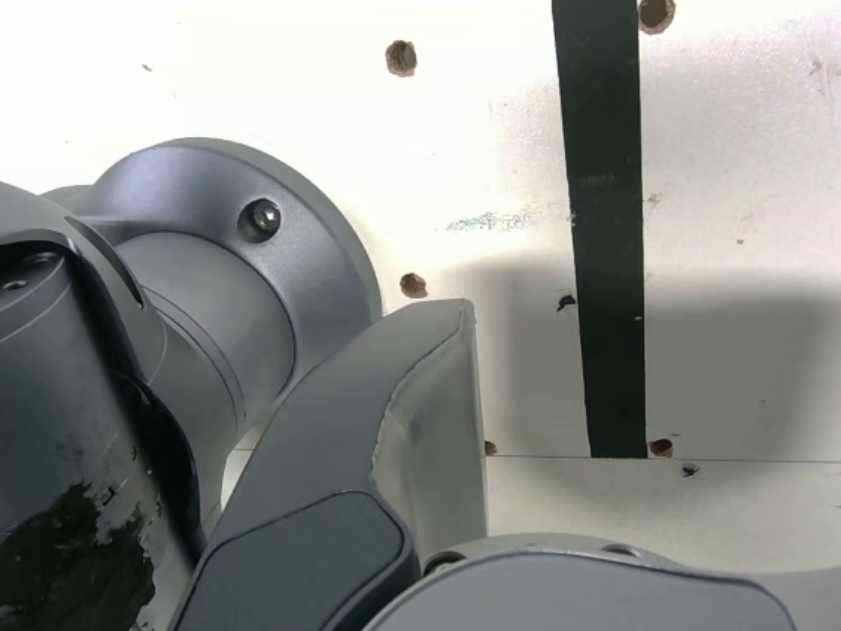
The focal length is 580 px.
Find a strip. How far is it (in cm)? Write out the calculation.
Pixel: (606, 224)
Opposite edges: (572, 230), (644, 226)
Span in the image = √((644 - 572)² + (230 - 226)²) = 72 px
Actual span ≈ 2.0 cm
Depth = focal length · actual span / span in the image = 580 · 2.0 / 72 = 16.1 cm
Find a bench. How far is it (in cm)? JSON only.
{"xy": [768, 181], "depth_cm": 15.2}
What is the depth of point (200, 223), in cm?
16.8
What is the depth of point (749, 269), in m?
0.165
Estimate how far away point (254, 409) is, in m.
0.170
